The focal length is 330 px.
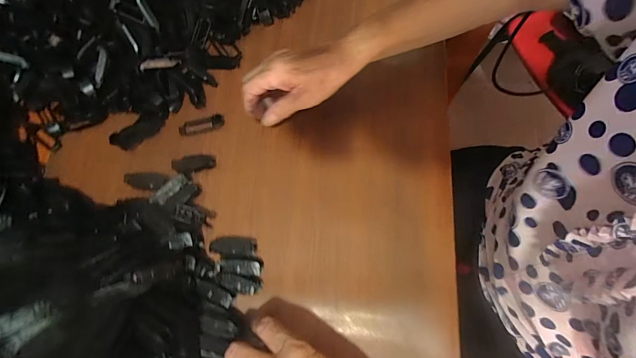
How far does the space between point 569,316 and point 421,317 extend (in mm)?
138

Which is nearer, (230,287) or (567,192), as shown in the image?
(567,192)

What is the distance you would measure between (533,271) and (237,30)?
0.47 metres

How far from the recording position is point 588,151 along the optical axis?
25.8cm

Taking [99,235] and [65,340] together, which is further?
[99,235]

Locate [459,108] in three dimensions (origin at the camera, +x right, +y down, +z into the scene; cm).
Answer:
(46.8, -23.5, 109.7)

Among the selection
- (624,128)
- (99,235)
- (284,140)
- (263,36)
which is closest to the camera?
(624,128)

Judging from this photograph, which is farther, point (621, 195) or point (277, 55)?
point (277, 55)

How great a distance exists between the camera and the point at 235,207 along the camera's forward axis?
38.8 centimetres

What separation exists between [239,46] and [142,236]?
288mm

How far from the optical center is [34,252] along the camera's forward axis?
299mm

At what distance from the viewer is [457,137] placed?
1.15m

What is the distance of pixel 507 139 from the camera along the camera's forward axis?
111.9 centimetres

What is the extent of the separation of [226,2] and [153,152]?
8.84 inches

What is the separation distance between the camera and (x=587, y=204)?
0.27 meters

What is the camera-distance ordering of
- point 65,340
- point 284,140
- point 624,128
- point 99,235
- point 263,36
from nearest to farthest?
point 624,128
point 65,340
point 99,235
point 284,140
point 263,36

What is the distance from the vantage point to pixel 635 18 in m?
0.25

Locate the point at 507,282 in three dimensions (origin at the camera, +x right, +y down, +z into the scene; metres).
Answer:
(0.220, 0.119, 0.384)

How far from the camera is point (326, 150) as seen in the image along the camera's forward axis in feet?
1.35

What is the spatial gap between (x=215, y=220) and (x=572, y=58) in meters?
0.89

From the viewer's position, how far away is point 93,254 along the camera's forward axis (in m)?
0.30

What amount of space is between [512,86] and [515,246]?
84.9 centimetres

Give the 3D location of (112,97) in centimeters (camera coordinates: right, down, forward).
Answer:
(-27.5, -10.8, 43.9)
